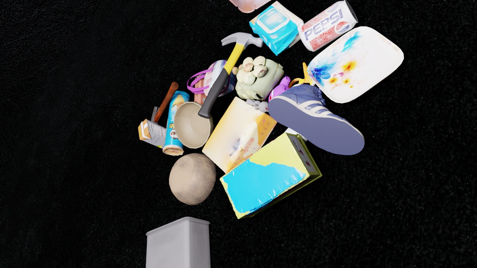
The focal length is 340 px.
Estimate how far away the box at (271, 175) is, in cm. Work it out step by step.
Edges: (229, 199), (309, 152)
Actual span across the view ~ 22.6 cm
Apparent span = sqrt((309 - 229)**2 + (199 - 152)**2) = 93 px
Depth = focal length * actual span / apparent span = 340 * 22.6 / 93 = 82.6 cm
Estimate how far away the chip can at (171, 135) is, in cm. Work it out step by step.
Edges: (182, 91), (172, 155)
Actual span across the view ~ 23.2 cm
Apparent span = sqrt((182 - 172)**2 + (155 - 91)**2) = 65 px
Depth = focal length * actual span / apparent span = 340 * 23.2 / 65 = 121.4 cm
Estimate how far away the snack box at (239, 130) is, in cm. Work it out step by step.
Edges: (258, 109), (220, 168)
Actual span across the view ~ 19.8 cm
Apparent span = sqrt((258 - 220)**2 + (168 - 109)**2) = 70 px
Depth = focal length * actual span / apparent span = 340 * 19.8 / 70 = 96.2 cm
